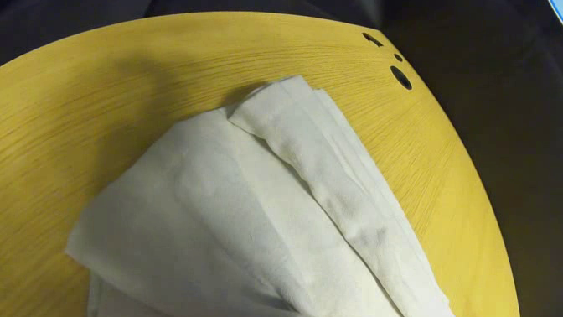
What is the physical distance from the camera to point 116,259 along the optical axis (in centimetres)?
9.0

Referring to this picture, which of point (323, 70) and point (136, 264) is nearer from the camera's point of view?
point (136, 264)

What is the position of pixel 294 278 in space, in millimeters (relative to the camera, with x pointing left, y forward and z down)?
(-6, 118, 66)

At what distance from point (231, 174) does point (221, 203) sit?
0.060 ft

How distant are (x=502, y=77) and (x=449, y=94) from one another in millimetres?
109

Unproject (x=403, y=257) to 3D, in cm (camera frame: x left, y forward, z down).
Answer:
(-8.9, 16.7, 7.9)

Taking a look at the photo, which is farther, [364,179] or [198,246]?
[364,179]

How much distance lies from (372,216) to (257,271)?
0.091m

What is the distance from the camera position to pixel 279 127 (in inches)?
6.28

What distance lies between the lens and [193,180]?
0.121m

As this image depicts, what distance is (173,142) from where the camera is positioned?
4.93 inches

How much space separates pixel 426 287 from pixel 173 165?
206 millimetres

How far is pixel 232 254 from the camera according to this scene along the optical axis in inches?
4.40

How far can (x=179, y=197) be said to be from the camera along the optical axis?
115mm

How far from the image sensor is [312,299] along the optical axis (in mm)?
119

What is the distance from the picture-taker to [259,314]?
0.324 feet

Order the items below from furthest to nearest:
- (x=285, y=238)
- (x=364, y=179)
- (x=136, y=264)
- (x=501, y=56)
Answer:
(x=501, y=56)
(x=364, y=179)
(x=285, y=238)
(x=136, y=264)

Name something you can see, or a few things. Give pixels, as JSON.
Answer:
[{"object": "yellow wooden table", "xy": [15, 164]}]
